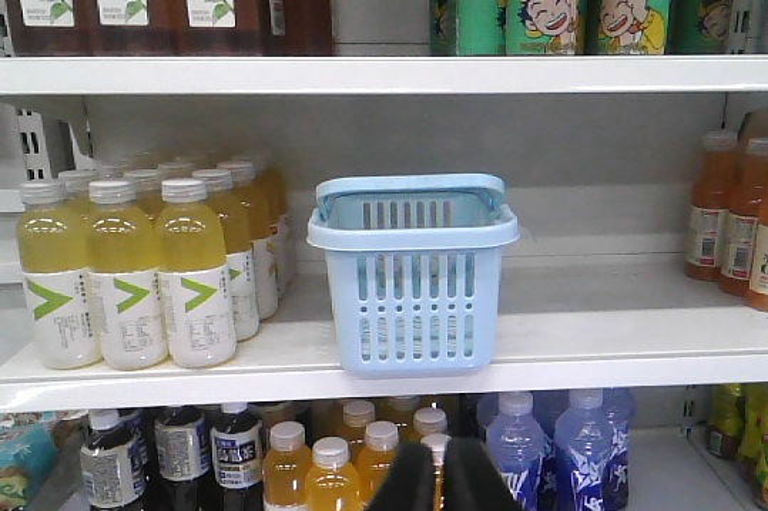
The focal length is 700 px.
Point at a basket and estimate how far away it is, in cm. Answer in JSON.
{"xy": [413, 242], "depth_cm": 62.2}
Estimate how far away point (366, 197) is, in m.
0.746
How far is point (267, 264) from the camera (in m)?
0.821
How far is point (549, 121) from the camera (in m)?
0.990
